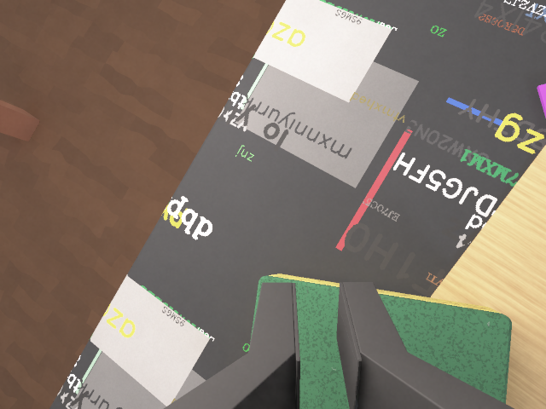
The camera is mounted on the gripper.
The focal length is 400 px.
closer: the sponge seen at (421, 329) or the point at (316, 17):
sponge seen at (421, 329)
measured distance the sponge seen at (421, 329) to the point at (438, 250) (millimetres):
41
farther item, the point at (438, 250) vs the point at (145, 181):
point at (145, 181)
